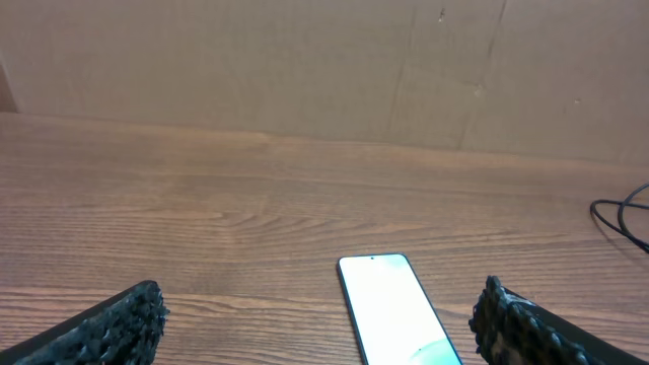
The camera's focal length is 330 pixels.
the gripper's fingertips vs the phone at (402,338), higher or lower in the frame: higher
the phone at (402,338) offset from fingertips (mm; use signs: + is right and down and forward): [63, 158, 113]
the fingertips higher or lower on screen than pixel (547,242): lower
